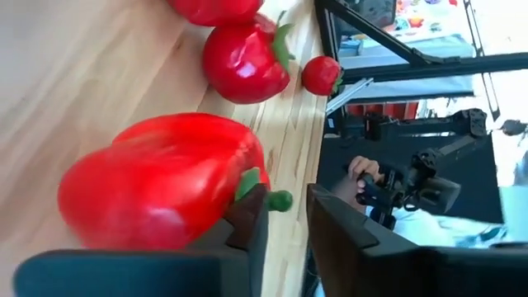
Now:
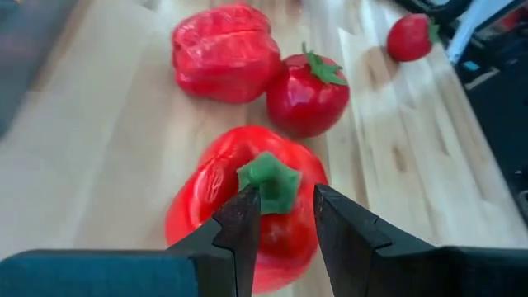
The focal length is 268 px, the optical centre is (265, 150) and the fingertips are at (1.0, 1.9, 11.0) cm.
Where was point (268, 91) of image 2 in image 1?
[220, 29]
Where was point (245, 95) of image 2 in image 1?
[197, 14]
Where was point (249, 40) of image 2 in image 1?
out of view
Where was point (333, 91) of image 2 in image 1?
[279, 74]
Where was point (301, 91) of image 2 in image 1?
[255, 55]
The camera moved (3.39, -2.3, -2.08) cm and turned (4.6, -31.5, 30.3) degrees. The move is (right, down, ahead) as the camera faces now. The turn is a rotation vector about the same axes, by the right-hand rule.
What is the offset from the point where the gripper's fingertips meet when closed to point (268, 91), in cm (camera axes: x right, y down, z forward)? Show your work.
Same point in image 1: (220, 29)
Lens distortion: small
Corrected for the turn = (220, 29) rotated by (-4.6, 31.5, -30.3) degrees = (314, 53)
Disparity in x = 314 - 268 = 46 px
Pixels from centre = 314 - 265 = 49 px
Depth = (focal length × move right - pixels from centre × move ahead) / disparity = (268 × 3.39 - 49 × (-2.08)) / 46 = (908.52 - (-101.92)) / 46 = 1010.44 / 46 = 22.0 cm
Right of the camera = (x - centre x) × depth / focal length = (268 - 265) × 22.0 / 268 = 0.2 cm
Down from the camera = (y - centre y) × depth / focal length = (91 - 150) × 22.0 / 268 = -4.8 cm
Offset = (right, down, depth) - fingertips = (0.2, -4.8, 22.0) - (1.0, 1.9, 11.0) = (-0.8, -6.7, 11.0) cm
Between the fingers? no
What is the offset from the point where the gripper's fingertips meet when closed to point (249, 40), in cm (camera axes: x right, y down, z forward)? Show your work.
Same point in image 1: out of view, so can't triangulate
Estimated depth ≈ 18.0 cm
Right of the camera = (x - centre x) × depth / focal length = (249 - 265) × 18.0 / 268 = -1.1 cm
Down from the camera = (y - centre y) × depth / focal length = (40 - 150) × 18.0 / 268 = -7.4 cm
Offset = (right, down, depth) - fingertips = (-1.1, -7.4, 18.0) - (1.0, 1.9, 11.0) = (-2.1, -9.3, 7.0) cm
Between the fingers? no
